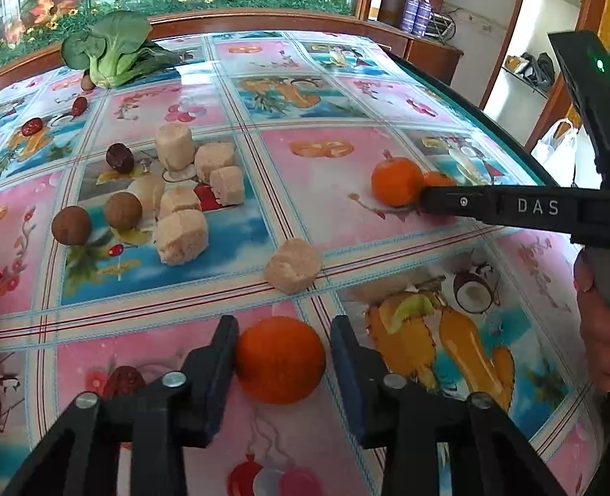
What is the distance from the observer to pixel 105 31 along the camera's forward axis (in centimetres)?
22.8

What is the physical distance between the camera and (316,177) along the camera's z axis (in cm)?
20.5

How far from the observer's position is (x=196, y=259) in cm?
14.8

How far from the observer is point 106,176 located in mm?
178

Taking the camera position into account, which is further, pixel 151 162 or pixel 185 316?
pixel 151 162

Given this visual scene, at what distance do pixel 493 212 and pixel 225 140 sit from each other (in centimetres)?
19.3

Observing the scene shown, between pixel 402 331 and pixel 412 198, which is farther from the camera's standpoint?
pixel 412 198

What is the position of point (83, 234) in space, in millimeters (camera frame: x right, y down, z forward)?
(-125, -8, 135)

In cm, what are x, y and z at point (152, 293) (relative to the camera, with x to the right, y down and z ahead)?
(-7.4, 2.2, 13.2)

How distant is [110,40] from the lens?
237 millimetres

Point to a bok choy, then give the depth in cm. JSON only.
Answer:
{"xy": [116, 50], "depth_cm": 24.8}

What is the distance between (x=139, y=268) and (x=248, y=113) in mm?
178

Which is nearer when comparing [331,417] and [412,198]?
[331,417]

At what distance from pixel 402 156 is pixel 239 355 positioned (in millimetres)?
218

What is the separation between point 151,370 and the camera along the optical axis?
0.356ft

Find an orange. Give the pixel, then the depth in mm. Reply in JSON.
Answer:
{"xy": [280, 359], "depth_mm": 98}

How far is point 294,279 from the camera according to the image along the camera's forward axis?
13.7 cm

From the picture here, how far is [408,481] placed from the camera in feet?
0.14

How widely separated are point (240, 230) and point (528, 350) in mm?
194
